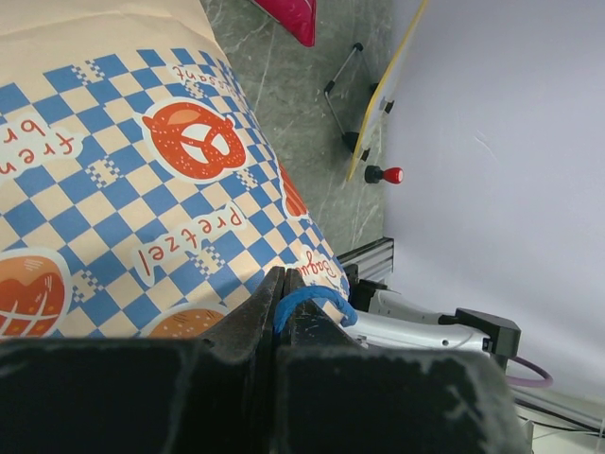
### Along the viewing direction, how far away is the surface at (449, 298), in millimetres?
907mm

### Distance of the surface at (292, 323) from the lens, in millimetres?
89mm

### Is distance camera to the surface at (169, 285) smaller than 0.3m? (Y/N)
Y

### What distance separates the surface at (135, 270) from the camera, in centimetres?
16.0cm

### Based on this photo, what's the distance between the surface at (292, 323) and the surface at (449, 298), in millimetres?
909mm

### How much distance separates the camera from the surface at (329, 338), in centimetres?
8.1cm

